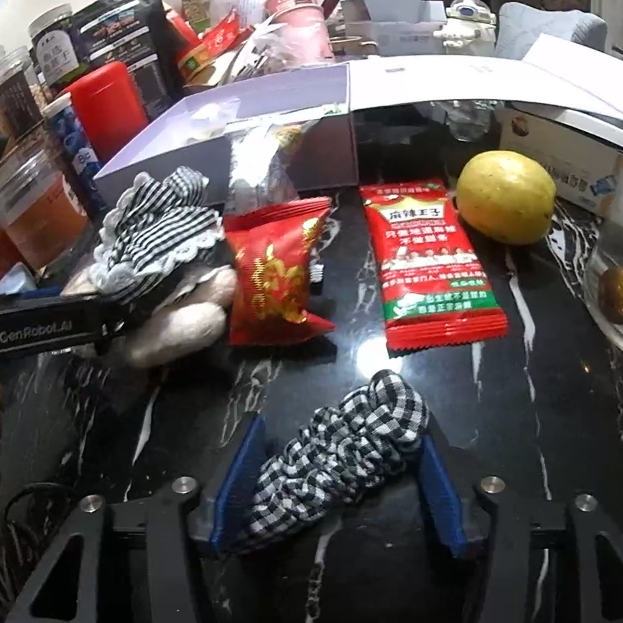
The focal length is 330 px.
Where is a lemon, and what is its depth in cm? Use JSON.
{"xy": [506, 194], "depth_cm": 14.3}
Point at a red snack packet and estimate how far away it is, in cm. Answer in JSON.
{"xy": [271, 240], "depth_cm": 13.4}
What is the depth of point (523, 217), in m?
0.144
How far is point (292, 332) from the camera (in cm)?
14.1
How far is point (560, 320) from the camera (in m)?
0.146
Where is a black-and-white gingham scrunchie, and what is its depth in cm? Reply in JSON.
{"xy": [361, 441], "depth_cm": 10.7}
